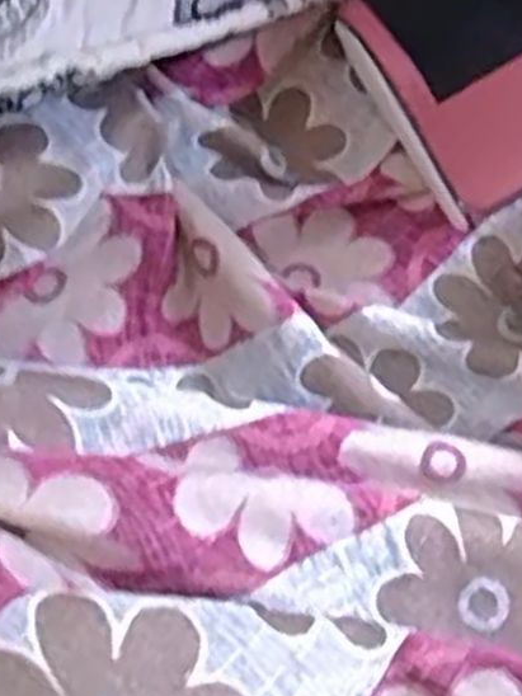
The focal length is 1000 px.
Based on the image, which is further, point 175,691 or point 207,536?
point 207,536

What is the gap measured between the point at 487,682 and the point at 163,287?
0.40m

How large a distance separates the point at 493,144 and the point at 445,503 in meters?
0.29

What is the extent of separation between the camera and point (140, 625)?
542mm

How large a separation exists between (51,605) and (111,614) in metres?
0.03

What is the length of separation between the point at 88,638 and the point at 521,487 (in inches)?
14.00

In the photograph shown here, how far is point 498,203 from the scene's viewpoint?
807mm

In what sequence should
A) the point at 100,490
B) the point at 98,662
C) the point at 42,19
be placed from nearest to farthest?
the point at 98,662 < the point at 100,490 < the point at 42,19

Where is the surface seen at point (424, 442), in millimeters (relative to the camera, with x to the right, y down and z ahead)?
(121, 69, 744)

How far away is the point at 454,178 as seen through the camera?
786 millimetres

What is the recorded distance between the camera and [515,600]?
69.2 centimetres

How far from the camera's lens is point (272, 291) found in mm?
794

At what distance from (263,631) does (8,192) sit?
13.61 inches

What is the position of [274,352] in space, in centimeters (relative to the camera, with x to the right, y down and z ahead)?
(1.2, 0.2, 79.8)

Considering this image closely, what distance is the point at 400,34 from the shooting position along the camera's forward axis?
0.78m

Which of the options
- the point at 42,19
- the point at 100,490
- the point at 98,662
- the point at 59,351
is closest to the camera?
the point at 98,662

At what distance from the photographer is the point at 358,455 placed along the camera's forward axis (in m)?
0.73

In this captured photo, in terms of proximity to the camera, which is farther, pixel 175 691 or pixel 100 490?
pixel 100 490

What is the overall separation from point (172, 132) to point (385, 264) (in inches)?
8.25

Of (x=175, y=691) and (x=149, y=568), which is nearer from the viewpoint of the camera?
(x=175, y=691)

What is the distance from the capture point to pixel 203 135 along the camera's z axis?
0.82m

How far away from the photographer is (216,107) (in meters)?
0.82

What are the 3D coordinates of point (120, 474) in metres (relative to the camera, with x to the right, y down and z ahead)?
(-0.083, 0.073, 0.623)
